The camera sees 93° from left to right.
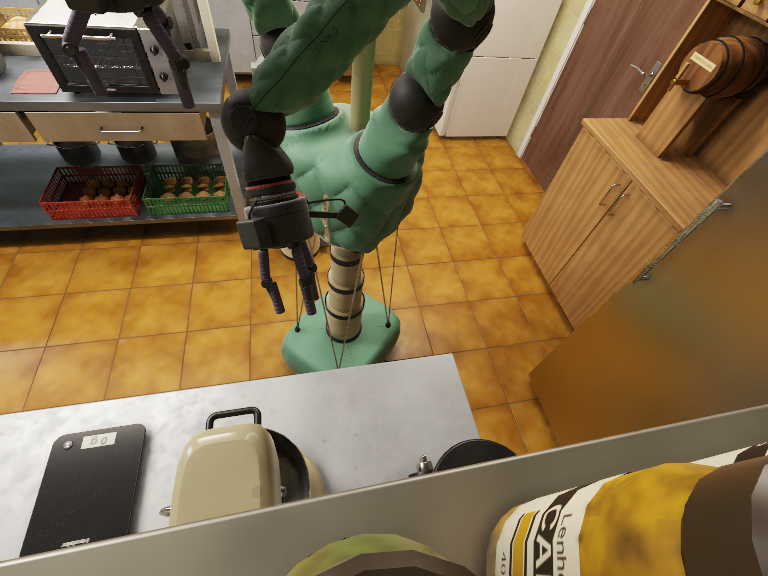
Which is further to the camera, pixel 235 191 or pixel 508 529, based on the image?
pixel 235 191

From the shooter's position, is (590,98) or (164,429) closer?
(164,429)

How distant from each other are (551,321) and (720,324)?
1.211m

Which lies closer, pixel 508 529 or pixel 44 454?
pixel 508 529

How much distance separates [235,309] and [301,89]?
177.9 centimetres

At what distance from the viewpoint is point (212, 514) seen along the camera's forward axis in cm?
43.0

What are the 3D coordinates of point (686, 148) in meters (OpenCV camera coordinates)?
(1.442, -0.665, 1.750)

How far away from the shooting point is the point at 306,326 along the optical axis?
1.772 metres

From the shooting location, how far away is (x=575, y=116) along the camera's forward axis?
8.350 feet

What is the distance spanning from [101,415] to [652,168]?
86.01 inches

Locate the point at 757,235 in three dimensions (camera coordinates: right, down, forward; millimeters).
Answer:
(913, -128, 898)

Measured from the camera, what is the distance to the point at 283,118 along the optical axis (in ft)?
1.491

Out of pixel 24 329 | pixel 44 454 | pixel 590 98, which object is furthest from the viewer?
pixel 590 98

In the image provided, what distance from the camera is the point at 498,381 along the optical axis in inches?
76.04

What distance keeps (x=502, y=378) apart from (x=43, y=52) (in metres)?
2.402

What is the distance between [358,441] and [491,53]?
2926mm

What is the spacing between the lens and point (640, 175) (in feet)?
5.310

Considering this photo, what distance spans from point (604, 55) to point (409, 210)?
6.897 ft

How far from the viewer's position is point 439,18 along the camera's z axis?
58.3 centimetres

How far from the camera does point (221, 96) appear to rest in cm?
164.0

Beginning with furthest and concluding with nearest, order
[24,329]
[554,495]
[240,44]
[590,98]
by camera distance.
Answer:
[240,44] > [590,98] > [24,329] > [554,495]

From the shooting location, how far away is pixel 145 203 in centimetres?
200.4

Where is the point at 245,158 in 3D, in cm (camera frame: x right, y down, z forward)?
(-16.5, -15.4, 43.7)
